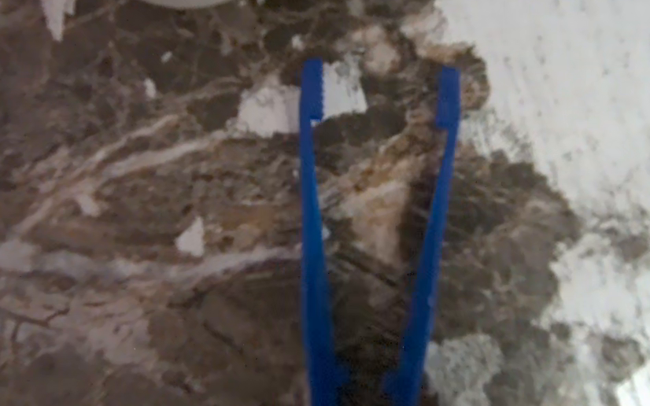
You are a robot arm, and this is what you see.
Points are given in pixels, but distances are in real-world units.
Query: I'd like to know the distance between the spot at (392, 299) and the spot at (38, 392). No need to be exact.
Result: roughly 7 cm
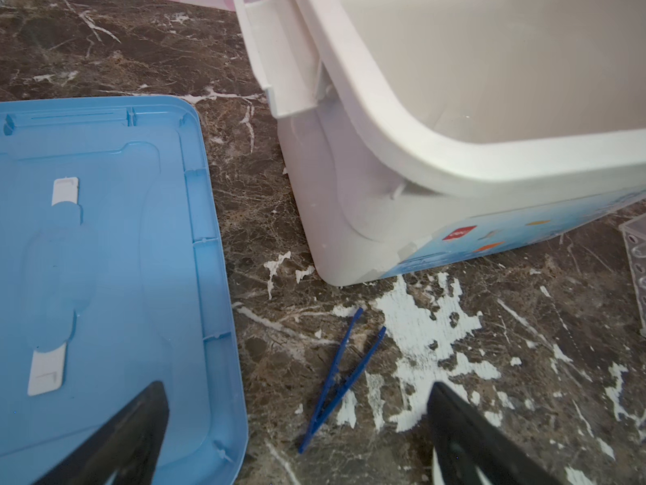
Query: I'd like to know the distance between the spot at (87, 348) and the spot at (576, 452). No need to be exact.
Result: roughly 37 cm
